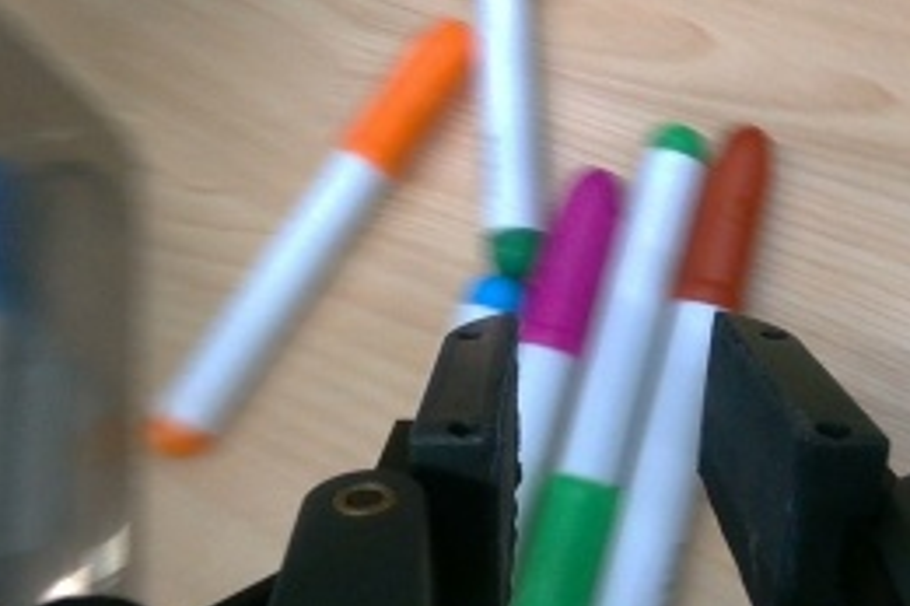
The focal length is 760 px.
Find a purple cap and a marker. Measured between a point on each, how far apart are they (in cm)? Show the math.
Purple cap: pixel (579, 250), depth: about 17.9 cm
Marker: pixel (365, 162), depth: about 19.6 cm
Difference in the image plane: about 5.9 cm
Depth difference = 19.6 - 17.9 = 1.7 cm
Straight-line distance = sqrt(difference in the image plane^2 + depth difference^2) = sqrt(5.9^2 + 1.7^2) = 6.1 cm
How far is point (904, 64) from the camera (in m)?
0.19
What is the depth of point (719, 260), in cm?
17.2
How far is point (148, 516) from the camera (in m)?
0.20
